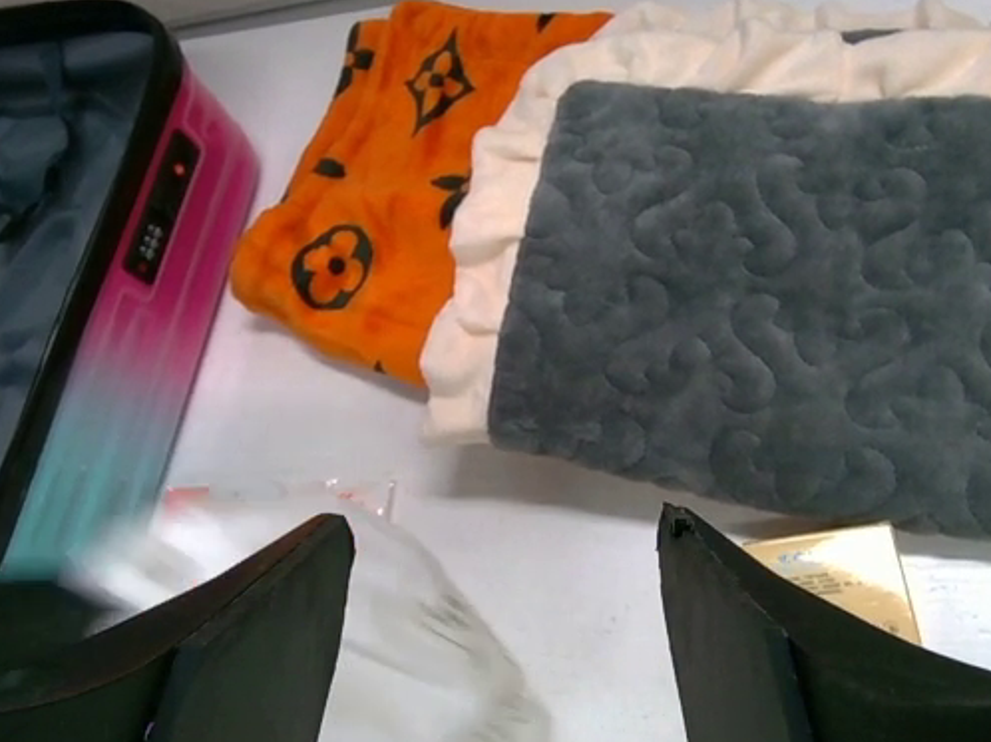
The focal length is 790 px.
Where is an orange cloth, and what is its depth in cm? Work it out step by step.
Pixel: (349, 261)
Edges: (314, 344), (484, 13)
Apparent size = √((484 - 314)² + (344 - 13)²) = 372 px
Actual size ≈ 24.0 cm
Depth = focal length · actual size / apparent size = 790 · 24.0 / 372 = 51.0 cm
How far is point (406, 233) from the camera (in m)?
0.468
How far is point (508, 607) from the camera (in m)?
0.411
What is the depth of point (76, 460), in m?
0.423
